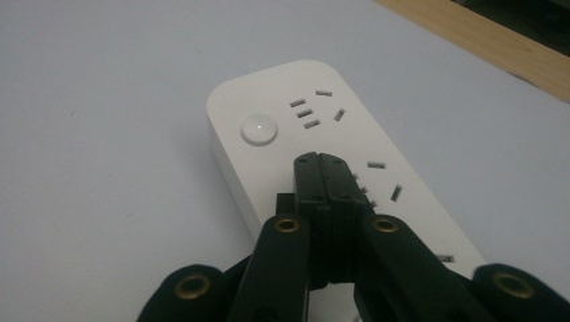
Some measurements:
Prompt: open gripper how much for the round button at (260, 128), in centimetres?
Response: About 1.4 cm, judging by the image.

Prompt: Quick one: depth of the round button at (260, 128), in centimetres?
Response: Close to 12.2 cm.

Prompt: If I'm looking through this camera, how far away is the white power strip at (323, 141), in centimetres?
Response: It's 12.4 cm away.

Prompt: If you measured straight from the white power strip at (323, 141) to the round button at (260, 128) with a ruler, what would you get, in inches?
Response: I'd say 1.1 in.

